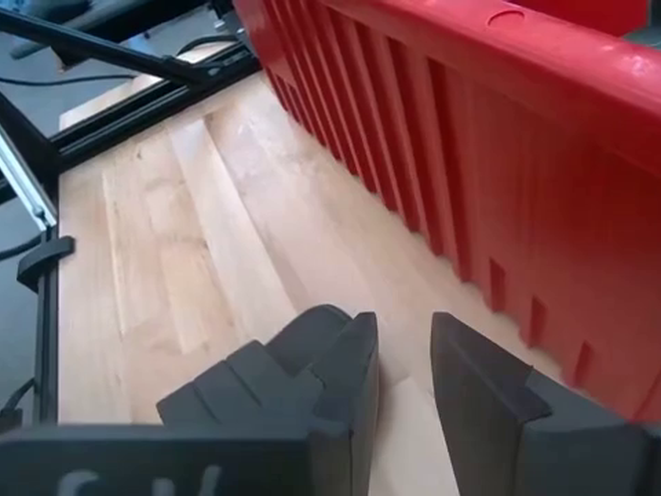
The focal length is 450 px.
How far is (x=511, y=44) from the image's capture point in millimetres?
110

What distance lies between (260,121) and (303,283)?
25.1 centimetres

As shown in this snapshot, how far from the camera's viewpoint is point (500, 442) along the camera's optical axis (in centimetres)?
6.2

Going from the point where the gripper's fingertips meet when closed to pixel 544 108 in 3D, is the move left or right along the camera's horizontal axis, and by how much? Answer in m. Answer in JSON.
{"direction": "right", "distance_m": 0.035}

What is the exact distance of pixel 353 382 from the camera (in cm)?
6.9

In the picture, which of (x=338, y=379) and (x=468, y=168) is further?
(x=468, y=168)

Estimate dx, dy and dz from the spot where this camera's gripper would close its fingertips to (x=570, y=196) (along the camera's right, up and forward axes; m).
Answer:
(0.059, 0.036, 0.032)

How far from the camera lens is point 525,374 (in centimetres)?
7.1

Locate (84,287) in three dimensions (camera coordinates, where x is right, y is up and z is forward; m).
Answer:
(-0.229, -0.037, 0.437)

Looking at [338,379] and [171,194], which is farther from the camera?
[171,194]

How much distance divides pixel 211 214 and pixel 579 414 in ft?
1.372

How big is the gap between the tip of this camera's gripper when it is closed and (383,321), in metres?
0.202

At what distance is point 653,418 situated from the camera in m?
0.174

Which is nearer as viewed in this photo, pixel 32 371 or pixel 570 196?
pixel 570 196

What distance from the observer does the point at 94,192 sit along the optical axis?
543 mm

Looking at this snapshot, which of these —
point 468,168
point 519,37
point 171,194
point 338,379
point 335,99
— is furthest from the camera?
point 171,194

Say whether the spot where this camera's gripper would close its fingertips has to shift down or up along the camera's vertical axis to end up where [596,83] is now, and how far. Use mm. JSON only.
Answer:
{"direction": "up", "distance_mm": 54}

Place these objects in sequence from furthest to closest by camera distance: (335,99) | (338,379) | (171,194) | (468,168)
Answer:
(171,194)
(335,99)
(468,168)
(338,379)

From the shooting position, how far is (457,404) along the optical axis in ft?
0.263

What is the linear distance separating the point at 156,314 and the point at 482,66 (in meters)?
0.338

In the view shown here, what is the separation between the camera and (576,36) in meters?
0.100

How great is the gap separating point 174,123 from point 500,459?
1.983 feet

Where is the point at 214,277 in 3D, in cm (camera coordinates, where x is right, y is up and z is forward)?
(-9.8, -2.5, 39.0)

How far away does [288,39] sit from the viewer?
0.336 m

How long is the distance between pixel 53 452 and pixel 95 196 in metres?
0.564

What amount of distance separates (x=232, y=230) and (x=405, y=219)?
0.171 meters

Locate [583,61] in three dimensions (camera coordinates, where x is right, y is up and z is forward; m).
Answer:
(0.056, 0.041, 0.094)
